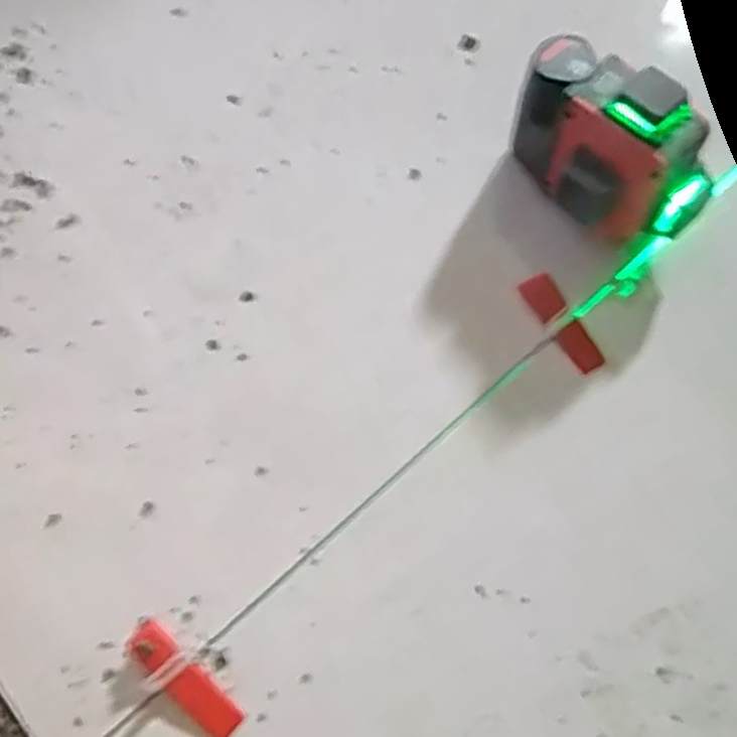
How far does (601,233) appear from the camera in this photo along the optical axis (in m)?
0.572

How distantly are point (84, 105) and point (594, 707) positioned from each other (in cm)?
61.5

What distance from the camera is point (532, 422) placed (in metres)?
0.529

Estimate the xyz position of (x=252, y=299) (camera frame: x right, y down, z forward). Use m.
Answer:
(-0.089, -0.053, 0.576)

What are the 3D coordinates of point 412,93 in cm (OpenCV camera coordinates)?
(3.8, -24.2, 65.9)

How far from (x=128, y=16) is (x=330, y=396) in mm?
432

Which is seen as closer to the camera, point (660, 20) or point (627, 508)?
point (627, 508)

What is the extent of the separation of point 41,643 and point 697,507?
17.11 inches

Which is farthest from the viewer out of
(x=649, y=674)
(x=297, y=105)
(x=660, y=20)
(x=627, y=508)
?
(x=660, y=20)

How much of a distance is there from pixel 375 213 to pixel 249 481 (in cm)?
23.9

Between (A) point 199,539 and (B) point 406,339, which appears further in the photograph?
(B) point 406,339

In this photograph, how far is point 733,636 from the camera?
0.468 metres

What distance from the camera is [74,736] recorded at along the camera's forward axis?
45.2 centimetres

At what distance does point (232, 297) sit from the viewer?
0.575 m

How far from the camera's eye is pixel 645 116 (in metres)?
0.497

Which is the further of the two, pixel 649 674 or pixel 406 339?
pixel 406 339

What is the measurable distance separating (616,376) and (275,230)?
0.287 m

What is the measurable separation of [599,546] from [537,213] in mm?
260

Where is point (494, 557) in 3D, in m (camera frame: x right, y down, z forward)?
(0.083, 0.124, 0.493)

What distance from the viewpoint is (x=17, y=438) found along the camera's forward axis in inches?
20.88

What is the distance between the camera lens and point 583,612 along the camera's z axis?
47.8 cm

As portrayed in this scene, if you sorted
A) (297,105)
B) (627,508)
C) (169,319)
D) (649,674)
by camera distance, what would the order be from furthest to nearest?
(297,105) > (169,319) > (627,508) > (649,674)

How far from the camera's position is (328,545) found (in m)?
0.496
